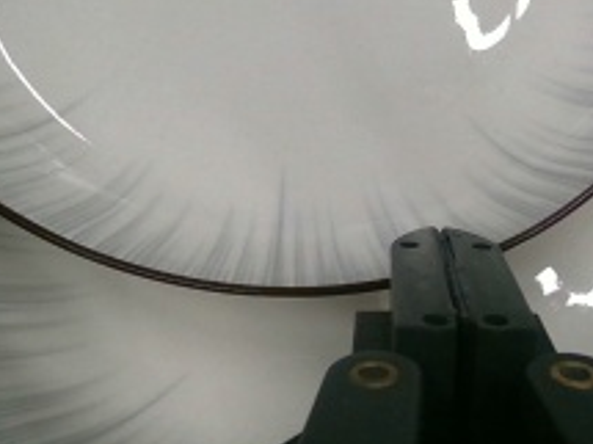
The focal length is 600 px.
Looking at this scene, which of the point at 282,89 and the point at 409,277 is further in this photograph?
the point at 282,89

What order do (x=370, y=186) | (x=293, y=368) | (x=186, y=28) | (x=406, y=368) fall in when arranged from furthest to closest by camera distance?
(x=186, y=28)
(x=370, y=186)
(x=293, y=368)
(x=406, y=368)

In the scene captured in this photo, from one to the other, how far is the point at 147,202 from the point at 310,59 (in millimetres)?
62

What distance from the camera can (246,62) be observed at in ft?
0.572

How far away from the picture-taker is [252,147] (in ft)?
0.530

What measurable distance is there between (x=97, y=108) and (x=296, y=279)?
2.71 inches

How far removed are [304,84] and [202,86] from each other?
27mm

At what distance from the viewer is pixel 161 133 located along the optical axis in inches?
6.37

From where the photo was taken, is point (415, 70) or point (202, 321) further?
point (415, 70)

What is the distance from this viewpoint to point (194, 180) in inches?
6.08

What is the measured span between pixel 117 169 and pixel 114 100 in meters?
0.022

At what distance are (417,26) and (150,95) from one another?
0.255 ft

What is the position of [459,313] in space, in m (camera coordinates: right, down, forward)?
(0.022, 0.012, 0.079)

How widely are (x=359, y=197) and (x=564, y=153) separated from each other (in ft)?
0.166

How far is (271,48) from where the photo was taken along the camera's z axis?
176 millimetres

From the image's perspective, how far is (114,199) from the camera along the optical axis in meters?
0.146

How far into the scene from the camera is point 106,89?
16.4cm

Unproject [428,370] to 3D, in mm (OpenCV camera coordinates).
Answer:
(17, 19, 75)

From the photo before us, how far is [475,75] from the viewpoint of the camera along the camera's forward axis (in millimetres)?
166

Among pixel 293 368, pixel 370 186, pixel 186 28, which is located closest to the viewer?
pixel 293 368

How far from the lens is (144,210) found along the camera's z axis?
146mm

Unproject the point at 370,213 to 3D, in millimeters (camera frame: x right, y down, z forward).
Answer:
(18, -2, 146)

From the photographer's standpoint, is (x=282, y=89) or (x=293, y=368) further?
(x=282, y=89)
